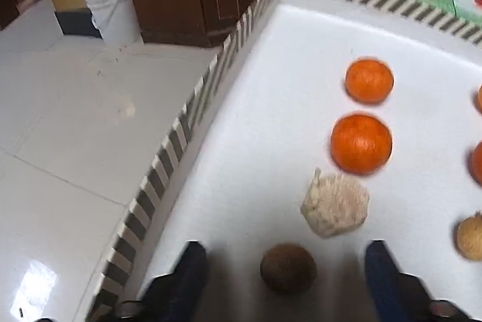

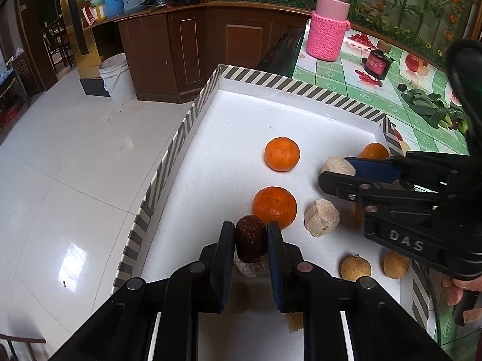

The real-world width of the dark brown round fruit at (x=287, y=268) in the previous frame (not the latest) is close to 2.4 centimetres.
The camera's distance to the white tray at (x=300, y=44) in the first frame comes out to 22.6 centimetres.
